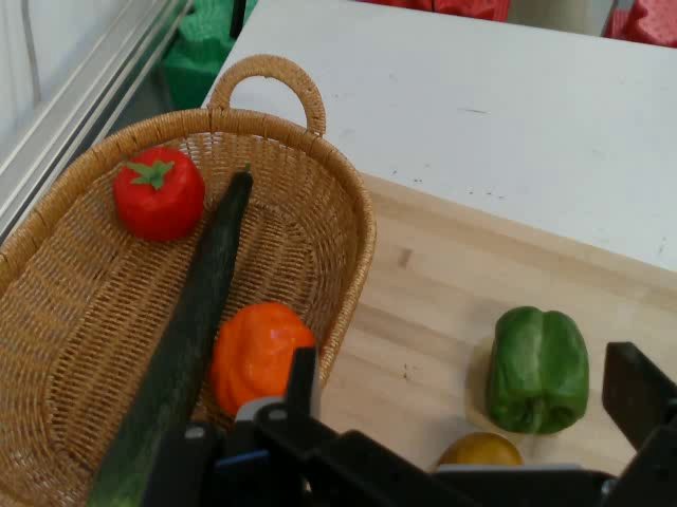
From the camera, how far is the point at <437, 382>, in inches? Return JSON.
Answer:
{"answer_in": 19.5}
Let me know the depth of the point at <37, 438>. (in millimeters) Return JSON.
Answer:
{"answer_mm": 460}
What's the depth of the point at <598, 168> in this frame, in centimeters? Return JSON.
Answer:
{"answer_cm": 63.1}
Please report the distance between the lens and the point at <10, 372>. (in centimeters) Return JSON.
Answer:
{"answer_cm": 47.3}
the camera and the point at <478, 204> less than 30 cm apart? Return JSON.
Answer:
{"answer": false}
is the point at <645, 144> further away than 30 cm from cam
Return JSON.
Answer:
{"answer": true}
